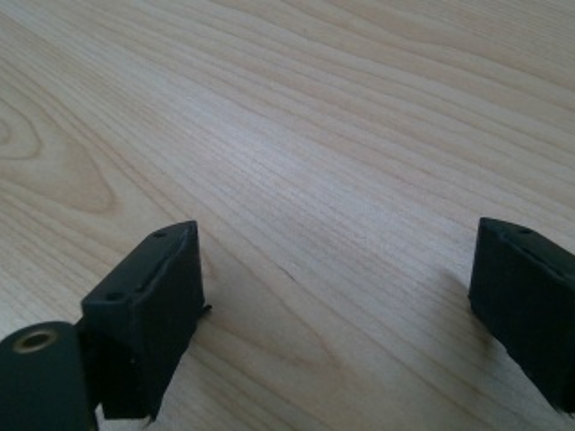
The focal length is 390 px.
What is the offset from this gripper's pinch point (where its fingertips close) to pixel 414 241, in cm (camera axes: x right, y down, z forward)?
(2.3, -0.1, 0.1)

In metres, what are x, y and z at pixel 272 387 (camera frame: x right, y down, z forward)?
(-0.004, 0.042, 0.095)

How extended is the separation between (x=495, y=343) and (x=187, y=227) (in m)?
0.083

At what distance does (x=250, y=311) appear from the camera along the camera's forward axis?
105mm

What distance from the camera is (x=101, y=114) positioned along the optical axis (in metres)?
0.142

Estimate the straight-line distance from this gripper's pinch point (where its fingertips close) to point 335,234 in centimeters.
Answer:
0.5

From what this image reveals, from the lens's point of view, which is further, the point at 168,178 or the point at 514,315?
the point at 168,178

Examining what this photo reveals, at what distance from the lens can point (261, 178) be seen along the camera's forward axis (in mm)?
126

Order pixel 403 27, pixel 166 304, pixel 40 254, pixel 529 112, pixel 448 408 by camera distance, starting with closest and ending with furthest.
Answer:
pixel 166 304 < pixel 448 408 < pixel 40 254 < pixel 529 112 < pixel 403 27

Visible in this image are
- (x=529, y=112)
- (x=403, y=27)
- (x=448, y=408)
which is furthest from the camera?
(x=403, y=27)

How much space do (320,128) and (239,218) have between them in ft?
0.143

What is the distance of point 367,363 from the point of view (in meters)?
0.097

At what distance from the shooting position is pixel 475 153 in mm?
128

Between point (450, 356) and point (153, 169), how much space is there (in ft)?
0.341

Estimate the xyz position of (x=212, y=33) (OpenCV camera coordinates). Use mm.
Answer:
(-31, -76, 162)

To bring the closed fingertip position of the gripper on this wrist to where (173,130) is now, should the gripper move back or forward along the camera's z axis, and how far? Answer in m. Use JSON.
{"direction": "forward", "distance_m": 0.025}

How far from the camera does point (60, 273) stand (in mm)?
112

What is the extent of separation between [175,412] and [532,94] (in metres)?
0.158

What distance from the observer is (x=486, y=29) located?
160 mm

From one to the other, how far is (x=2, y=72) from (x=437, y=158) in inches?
6.53

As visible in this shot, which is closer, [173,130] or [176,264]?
[176,264]

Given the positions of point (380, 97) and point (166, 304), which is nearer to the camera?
point (166, 304)

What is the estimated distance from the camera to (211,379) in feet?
0.317

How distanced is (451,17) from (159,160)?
13.6cm

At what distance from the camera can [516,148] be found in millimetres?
129

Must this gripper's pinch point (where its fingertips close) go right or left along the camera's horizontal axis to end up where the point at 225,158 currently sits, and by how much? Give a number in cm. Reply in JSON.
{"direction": "left", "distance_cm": 3.4}

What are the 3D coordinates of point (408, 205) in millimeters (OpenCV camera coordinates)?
(38, -3, 119)
